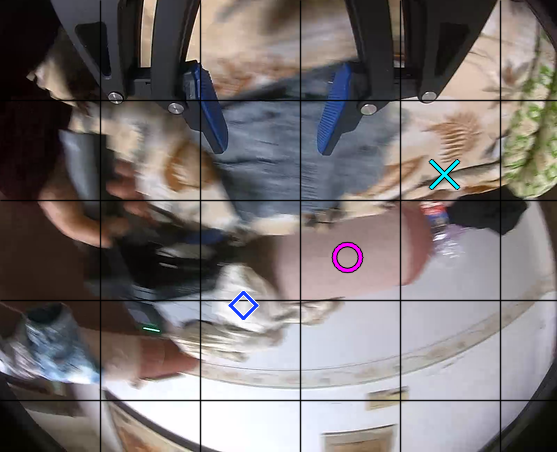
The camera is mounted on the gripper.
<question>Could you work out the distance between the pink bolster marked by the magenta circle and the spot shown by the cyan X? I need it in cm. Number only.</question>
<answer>33.8</answer>
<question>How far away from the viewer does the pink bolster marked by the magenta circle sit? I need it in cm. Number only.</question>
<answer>55.5</answer>
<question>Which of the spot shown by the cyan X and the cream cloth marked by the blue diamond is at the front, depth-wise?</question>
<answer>spot shown by the cyan X</answer>
